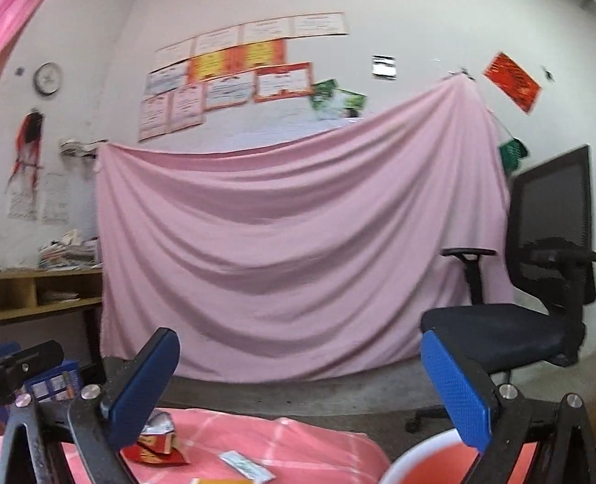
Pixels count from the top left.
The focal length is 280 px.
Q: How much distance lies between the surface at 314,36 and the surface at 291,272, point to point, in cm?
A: 118.2 cm.
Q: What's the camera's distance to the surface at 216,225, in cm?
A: 110.5 cm.
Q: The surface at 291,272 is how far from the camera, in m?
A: 1.042 m.
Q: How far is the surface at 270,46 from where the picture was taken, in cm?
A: 118.9 cm.
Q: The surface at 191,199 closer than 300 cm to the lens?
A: Yes.
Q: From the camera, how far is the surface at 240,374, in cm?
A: 102.4 cm.
